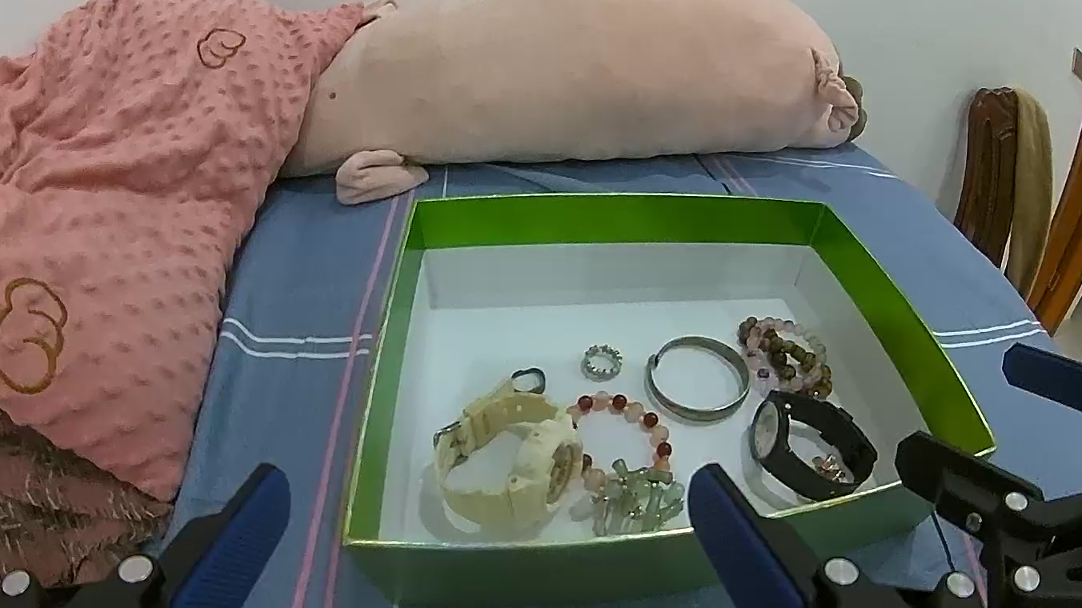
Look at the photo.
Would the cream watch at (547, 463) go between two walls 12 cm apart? yes
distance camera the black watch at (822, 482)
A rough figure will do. It's roughly 18 cm from the lens.
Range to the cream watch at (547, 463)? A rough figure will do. Its depth is about 19 cm.
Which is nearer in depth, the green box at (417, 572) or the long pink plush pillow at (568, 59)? Pretty sure it's the green box.
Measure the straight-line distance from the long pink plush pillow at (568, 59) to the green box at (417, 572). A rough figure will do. They're about 41 cm apart.
